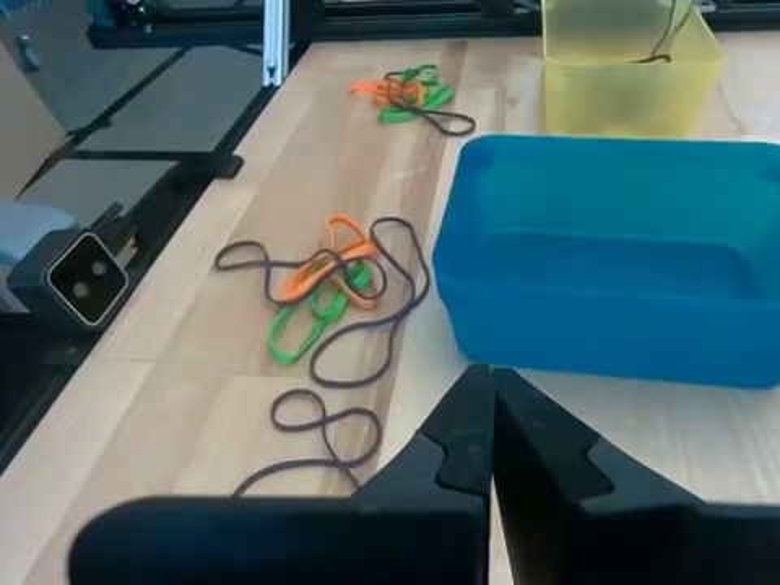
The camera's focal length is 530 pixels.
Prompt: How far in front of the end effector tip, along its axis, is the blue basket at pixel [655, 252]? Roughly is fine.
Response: Looks like 22 centimetres.

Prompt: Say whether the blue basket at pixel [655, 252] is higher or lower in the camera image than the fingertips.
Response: In the camera image, the blue basket at pixel [655, 252] appears higher than the fingertips.

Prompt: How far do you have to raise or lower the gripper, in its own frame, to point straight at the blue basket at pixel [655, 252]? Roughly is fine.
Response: You'd move 4 centimetres down.

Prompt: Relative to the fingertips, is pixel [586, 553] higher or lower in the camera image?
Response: Pixel [586, 553] is lower in the camera image.

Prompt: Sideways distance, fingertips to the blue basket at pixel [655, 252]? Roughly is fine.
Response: It's 12 centimetres to the right.

